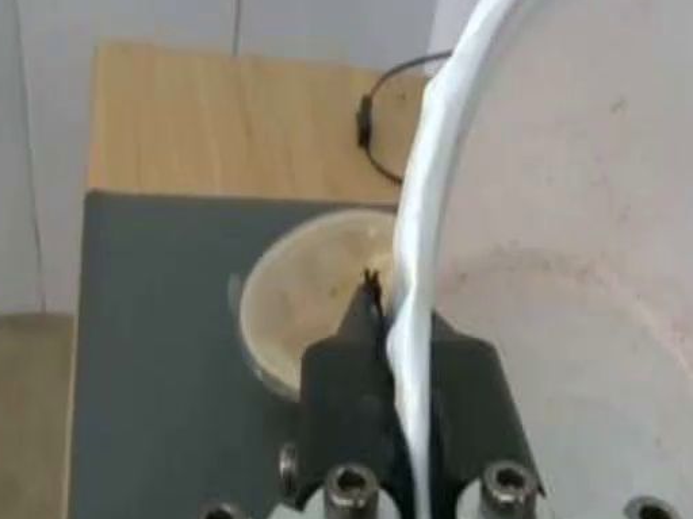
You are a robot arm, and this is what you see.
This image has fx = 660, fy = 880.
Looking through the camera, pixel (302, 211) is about 0.699 m away.
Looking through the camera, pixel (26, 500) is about 1.228 m away.
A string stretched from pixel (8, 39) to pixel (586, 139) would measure 1.276 m.
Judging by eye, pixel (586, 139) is 0.192 m from the camera.
